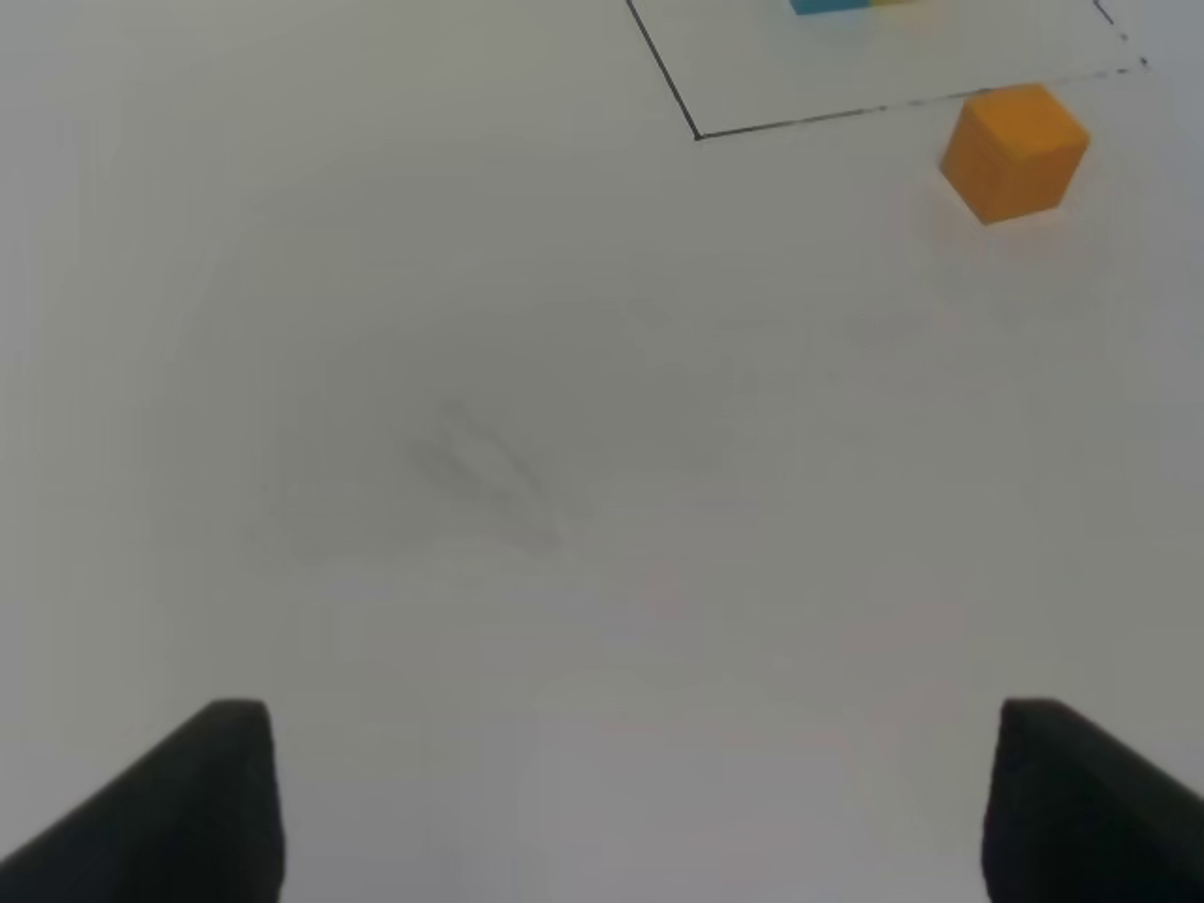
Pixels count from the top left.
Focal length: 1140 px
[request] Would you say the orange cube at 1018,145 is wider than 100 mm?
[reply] no
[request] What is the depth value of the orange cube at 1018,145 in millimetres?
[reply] 472
